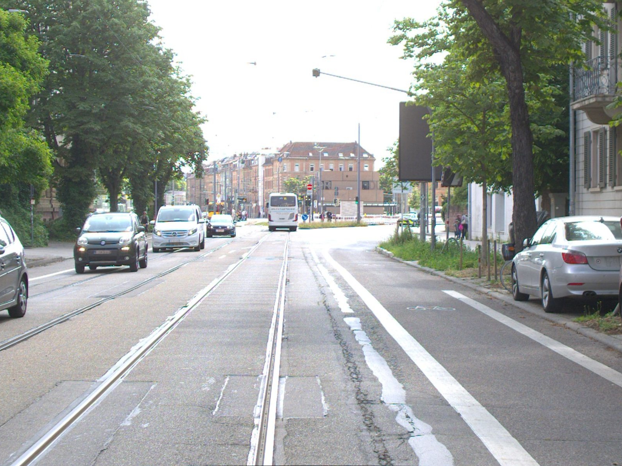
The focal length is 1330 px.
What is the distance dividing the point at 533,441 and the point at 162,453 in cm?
254

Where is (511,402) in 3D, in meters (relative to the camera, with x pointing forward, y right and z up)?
(10.98, 1.65, -1.39)

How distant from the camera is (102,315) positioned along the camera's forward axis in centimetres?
1935

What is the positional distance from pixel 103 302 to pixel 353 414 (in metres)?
12.8

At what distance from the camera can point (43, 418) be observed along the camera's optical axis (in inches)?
385

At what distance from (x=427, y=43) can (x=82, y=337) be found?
30.1m

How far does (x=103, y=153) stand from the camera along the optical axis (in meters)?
70.6

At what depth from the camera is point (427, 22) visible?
4379 centimetres

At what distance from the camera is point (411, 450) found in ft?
28.1

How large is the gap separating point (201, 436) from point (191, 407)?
136 cm

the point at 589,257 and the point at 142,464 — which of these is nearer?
the point at 142,464

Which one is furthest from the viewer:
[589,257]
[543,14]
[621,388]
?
[543,14]

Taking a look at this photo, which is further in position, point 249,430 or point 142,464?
point 249,430

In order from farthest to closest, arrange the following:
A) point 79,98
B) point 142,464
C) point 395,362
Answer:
point 79,98 → point 395,362 → point 142,464

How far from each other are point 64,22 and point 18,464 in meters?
62.7

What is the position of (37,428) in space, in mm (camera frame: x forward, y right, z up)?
(9383, -1929, -1368)

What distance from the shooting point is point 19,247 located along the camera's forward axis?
1758 centimetres

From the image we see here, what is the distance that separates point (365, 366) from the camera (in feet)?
43.3

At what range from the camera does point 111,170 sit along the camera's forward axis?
71.9 metres

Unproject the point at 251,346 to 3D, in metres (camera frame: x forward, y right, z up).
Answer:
(15.08, -0.67, -1.28)

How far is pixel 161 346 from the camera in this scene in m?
15.4

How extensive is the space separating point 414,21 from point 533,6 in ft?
62.6

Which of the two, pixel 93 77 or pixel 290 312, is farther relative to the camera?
pixel 93 77
